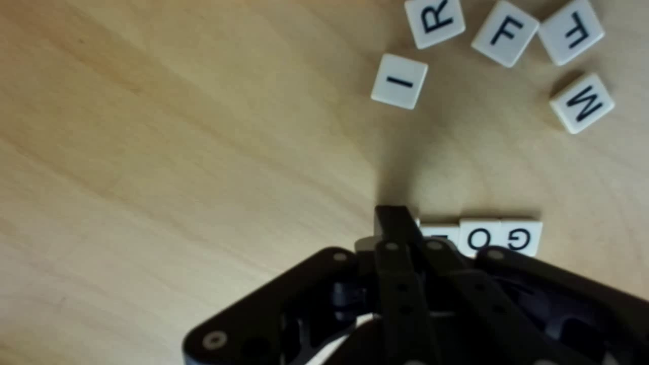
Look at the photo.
The camera sees the spot at pixel (373, 190) at a depth of 17.1 cm.
The distance between the camera and the letter tiles at (400, 93) comes out to 15.1 cm.
Given the spot at pixel (347, 245) and the spot at pixel (175, 57), the farther one from the lens is the spot at pixel (347, 245).
In camera coordinates, the spot at pixel (9, 129) has a depth of 16.5 cm.
